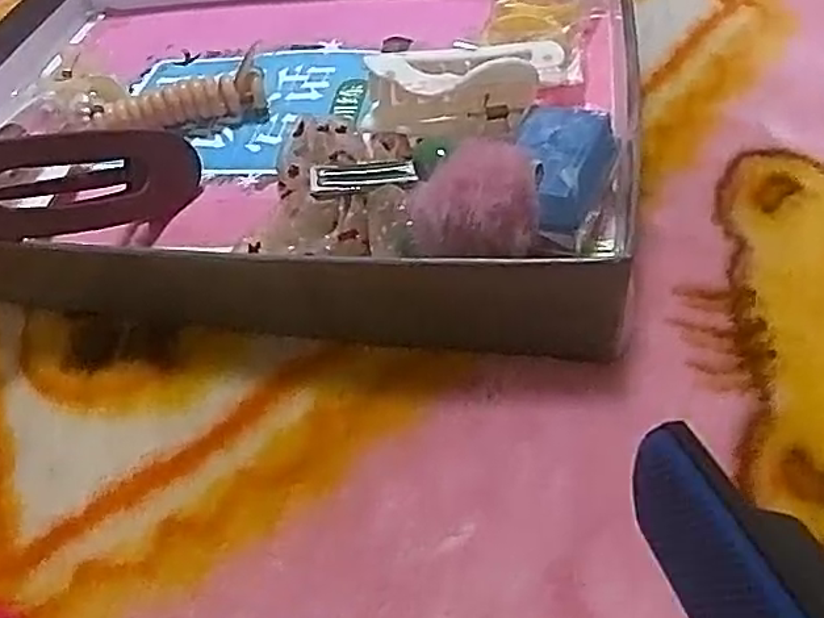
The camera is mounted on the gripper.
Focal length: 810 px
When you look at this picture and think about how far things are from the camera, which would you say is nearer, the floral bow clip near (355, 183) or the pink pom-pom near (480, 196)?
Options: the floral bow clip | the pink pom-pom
the pink pom-pom
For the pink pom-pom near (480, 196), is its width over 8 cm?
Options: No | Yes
No
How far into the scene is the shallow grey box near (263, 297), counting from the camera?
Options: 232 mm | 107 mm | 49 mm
232 mm
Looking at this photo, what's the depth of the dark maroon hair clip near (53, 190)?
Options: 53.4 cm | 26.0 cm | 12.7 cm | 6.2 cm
26.0 cm
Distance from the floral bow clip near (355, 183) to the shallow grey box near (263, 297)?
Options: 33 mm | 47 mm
47 mm
